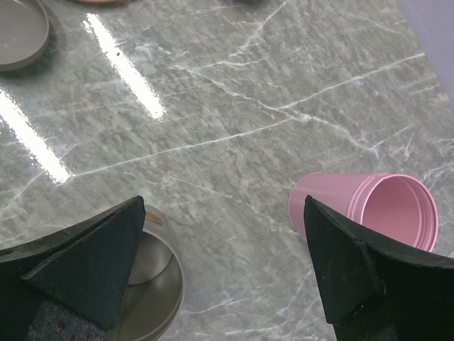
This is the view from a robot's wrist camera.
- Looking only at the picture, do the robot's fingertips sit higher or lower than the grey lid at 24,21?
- In the picture, the robot's fingertips appear lower than the grey lid at 24,21.
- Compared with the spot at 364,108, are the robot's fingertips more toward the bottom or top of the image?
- The robot's fingertips are nearer the bottom of the image than the spot at 364,108.
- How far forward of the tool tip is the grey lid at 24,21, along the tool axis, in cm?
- 26.3 cm along the approach axis.
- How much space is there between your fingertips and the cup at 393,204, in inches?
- Estimated at 11.7 in.
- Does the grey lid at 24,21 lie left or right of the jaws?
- I'd say left.
